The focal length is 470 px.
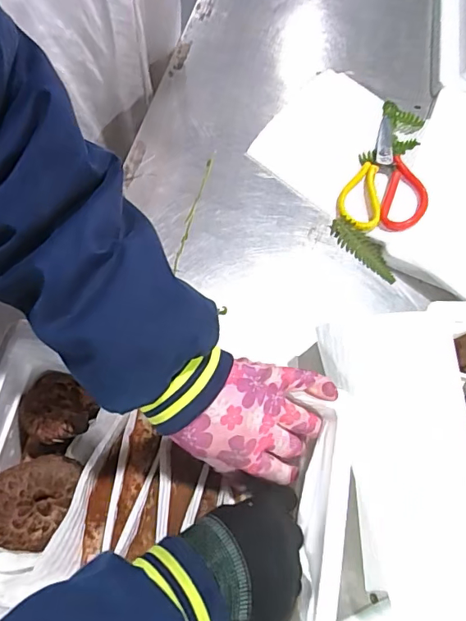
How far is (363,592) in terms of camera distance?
43.8 cm

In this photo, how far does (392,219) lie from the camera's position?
578mm

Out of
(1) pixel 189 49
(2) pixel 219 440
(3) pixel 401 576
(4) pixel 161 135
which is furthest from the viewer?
(1) pixel 189 49

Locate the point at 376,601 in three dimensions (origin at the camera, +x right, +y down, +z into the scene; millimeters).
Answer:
(134, 273, 435)

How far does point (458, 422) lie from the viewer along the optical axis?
42.7cm

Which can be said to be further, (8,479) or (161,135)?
(161,135)

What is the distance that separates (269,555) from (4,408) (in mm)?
236

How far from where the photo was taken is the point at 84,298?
11.28 inches

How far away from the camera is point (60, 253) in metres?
0.278

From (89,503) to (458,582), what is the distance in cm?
33.5

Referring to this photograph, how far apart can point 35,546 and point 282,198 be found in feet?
1.524

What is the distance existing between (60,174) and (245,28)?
589 mm

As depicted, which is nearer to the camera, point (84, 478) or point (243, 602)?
point (243, 602)

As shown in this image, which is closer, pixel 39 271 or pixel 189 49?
pixel 39 271

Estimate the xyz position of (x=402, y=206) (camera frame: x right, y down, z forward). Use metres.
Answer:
(0.209, -0.128, 0.584)

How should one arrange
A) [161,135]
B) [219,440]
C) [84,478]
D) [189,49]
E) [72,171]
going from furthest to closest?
[189,49] > [161,135] > [84,478] > [219,440] > [72,171]

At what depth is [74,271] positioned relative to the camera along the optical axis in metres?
0.282

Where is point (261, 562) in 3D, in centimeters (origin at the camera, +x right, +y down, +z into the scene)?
(1.8, 16.5, 30.4)

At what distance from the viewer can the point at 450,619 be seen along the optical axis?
16.10 inches

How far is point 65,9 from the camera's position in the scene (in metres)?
0.535

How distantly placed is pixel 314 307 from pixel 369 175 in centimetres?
20.1

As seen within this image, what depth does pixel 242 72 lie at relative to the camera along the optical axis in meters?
0.689

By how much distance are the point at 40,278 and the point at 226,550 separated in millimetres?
211
